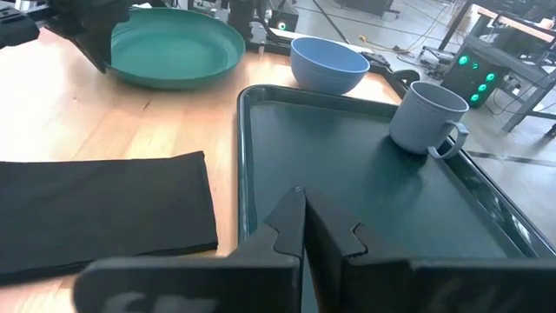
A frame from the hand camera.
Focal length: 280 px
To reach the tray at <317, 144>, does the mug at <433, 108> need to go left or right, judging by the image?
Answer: left
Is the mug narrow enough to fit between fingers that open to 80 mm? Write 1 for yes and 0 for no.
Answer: 0
